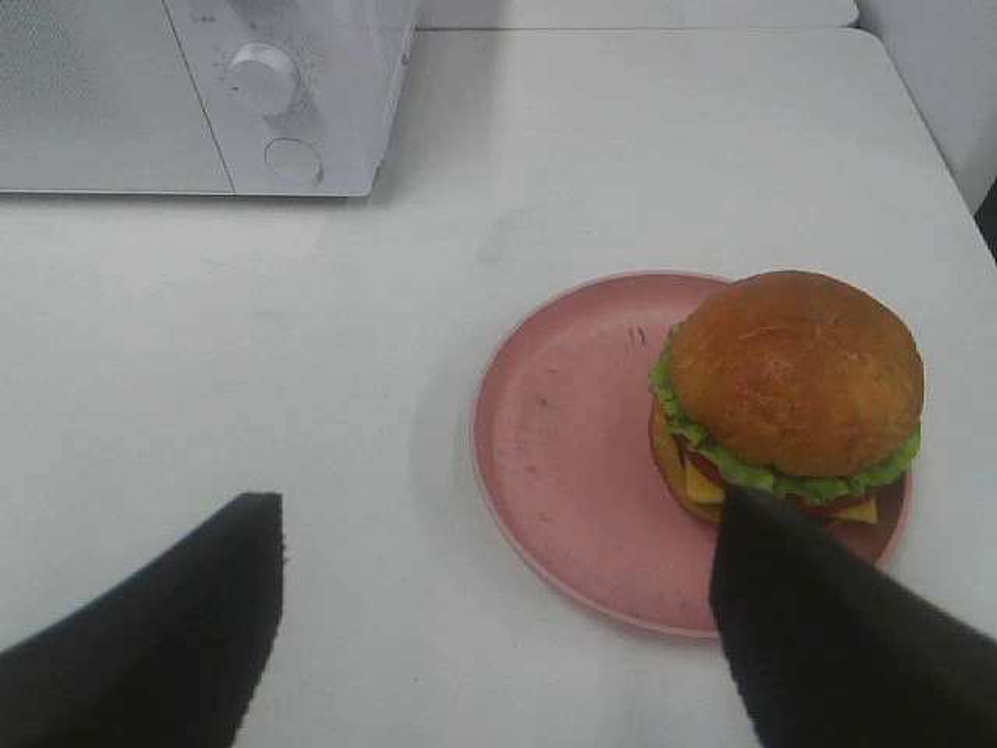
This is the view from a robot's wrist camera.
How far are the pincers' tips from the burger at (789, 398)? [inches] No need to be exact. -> I estimate 9in.
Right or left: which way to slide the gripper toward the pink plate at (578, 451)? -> That's right.
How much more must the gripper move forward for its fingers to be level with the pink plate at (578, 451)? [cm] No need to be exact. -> 25cm more.
